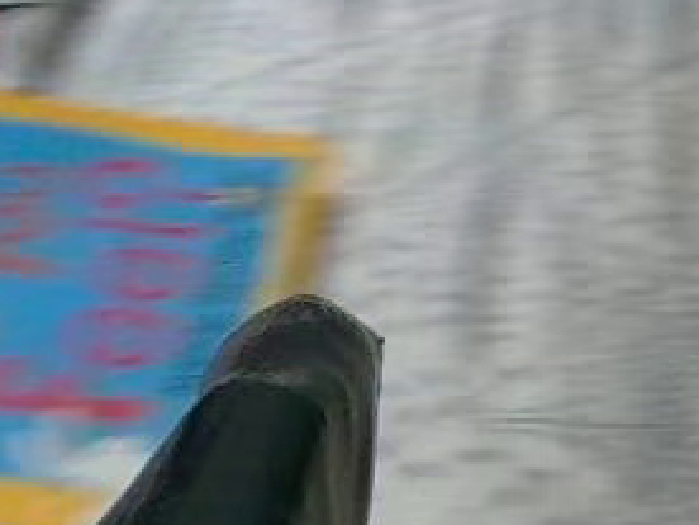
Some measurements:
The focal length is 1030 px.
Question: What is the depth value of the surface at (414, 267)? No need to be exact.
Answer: It's 33 cm away.

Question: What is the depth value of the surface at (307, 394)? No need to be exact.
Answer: It's 8 cm away.

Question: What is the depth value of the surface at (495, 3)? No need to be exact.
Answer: It's 49 cm away.

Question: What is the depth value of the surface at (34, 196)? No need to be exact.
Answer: It's 33 cm away.

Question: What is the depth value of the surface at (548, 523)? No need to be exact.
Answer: It's 25 cm away.

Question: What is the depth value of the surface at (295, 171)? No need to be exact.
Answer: It's 35 cm away.

